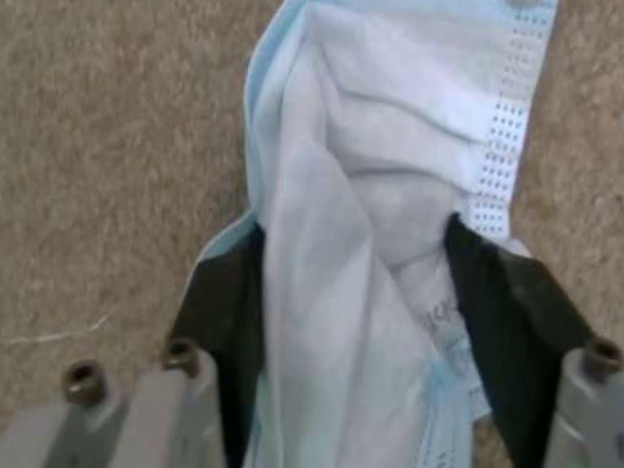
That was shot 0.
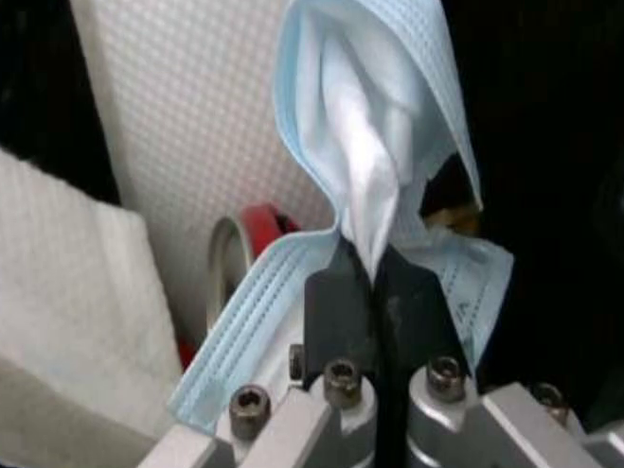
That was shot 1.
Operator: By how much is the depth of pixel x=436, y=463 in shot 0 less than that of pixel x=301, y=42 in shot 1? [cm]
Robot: 2.9 centimetres
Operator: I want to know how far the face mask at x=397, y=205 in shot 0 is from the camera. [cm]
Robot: 13.0 centimetres
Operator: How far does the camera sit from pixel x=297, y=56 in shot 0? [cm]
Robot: 13.0 centimetres
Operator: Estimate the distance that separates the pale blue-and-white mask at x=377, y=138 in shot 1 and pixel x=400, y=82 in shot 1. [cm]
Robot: 1.5 centimetres
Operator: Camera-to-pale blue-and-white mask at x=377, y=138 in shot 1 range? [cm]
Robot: 13.1 centimetres
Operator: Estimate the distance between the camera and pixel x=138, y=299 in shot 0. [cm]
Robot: 13.1 centimetres
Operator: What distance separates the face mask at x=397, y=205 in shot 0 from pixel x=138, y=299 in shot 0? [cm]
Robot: 7.6 centimetres
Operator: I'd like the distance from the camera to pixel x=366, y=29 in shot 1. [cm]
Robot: 13.4 centimetres
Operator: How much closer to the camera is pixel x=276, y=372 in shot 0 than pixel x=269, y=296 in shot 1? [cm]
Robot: 3.4 centimetres
